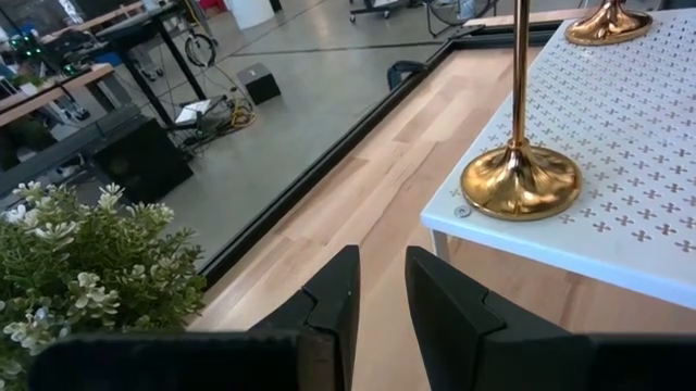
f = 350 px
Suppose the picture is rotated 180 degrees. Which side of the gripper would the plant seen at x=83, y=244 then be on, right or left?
right
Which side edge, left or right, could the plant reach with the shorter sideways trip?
left
